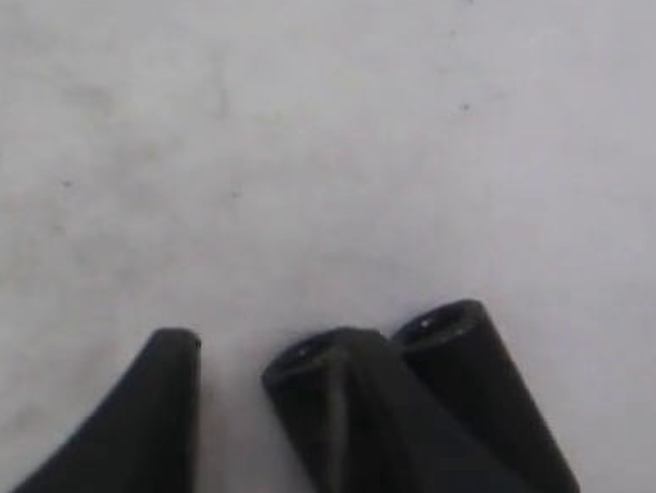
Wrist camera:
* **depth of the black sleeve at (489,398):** 131 mm
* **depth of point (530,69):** 148 mm
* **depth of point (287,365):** 134 mm
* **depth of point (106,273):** 137 mm
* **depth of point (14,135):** 132 mm
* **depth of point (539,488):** 133 mm
